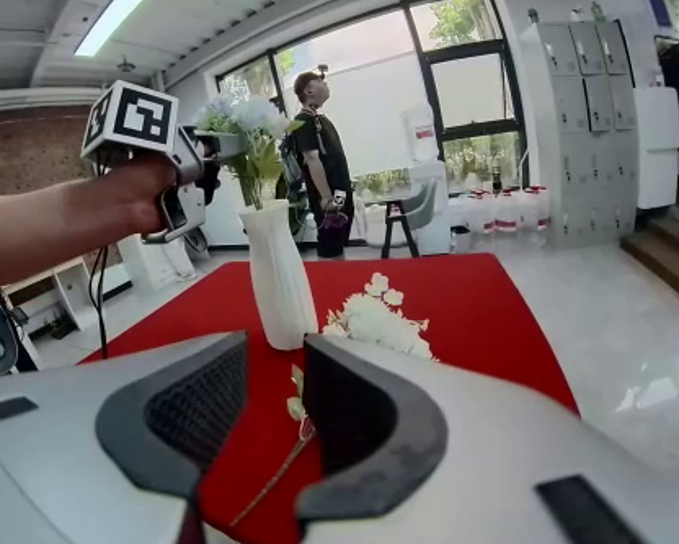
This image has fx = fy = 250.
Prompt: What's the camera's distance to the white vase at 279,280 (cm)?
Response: Approx. 35.8 centimeters.

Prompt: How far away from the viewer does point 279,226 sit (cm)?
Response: Approx. 33.8 centimeters.

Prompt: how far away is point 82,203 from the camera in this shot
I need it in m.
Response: Approx. 0.142 meters.

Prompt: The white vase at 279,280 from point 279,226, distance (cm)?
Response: Approx. 7.9 centimeters.

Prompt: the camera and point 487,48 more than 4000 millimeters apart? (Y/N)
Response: N.

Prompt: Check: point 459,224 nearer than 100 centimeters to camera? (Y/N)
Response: N.

